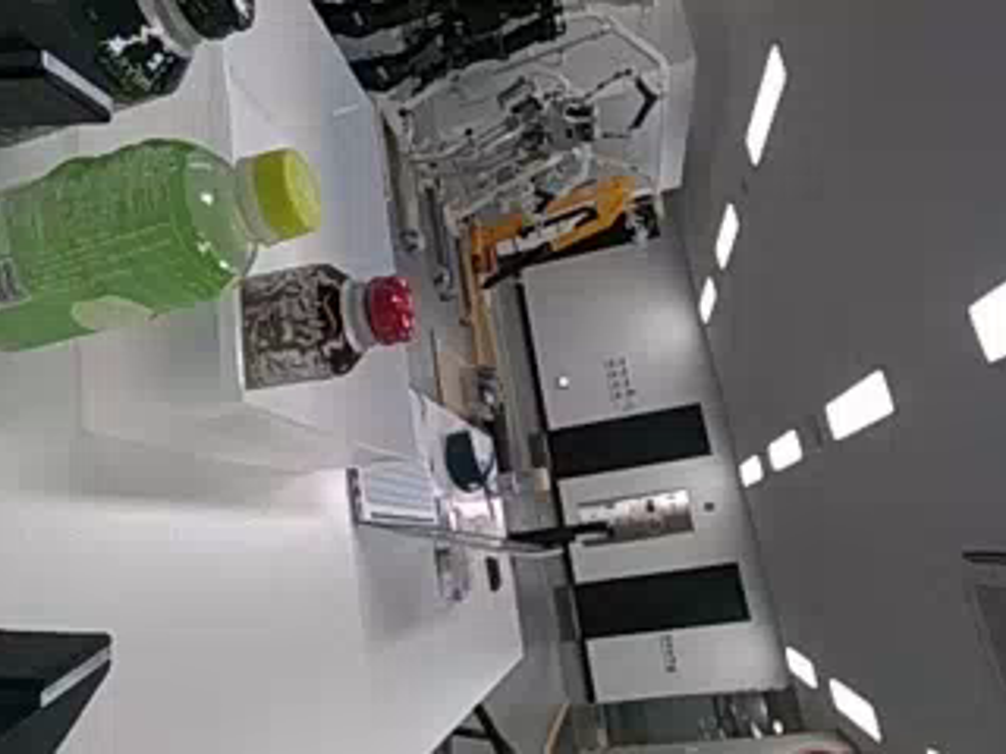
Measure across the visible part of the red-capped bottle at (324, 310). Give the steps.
Actual size ≈ 6.1 cm
Edges: (318, 264), (334, 376)
Size in the image = sqrt((334 - 318)^2 + (376 - 264)^2) = 113 px
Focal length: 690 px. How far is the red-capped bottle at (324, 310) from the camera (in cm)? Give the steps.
Distance = focal length * actual size / size in the image = 690 * 6.1 / 113 = 37.2 cm
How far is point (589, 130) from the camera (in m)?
3.874
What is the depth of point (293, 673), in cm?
46.8
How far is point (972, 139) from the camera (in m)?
2.914
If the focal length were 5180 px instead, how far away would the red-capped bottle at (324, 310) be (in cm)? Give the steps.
Distance = focal length * actual size / size in the image = 5180 * 6.1 / 113 = 279.6 cm
